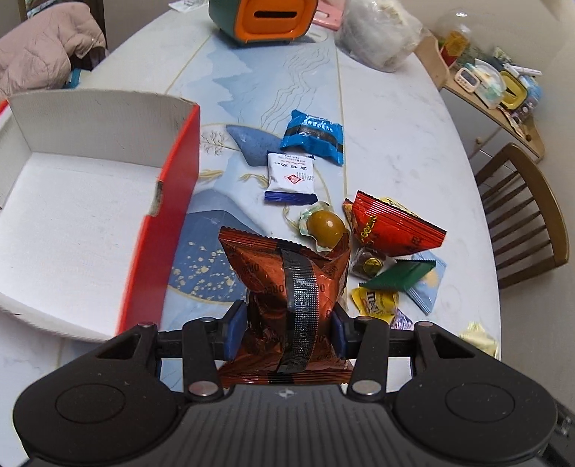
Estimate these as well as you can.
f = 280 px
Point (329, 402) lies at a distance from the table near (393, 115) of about 55.0cm.
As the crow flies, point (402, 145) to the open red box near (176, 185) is 39.3cm.
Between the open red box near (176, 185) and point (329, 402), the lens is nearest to point (329, 402).
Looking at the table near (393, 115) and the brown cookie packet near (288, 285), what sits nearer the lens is the brown cookie packet.
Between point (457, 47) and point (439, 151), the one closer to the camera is point (439, 151).
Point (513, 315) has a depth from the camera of 76.0cm.
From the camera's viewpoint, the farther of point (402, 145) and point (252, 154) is point (402, 145).
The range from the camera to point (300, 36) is 50.8cm.
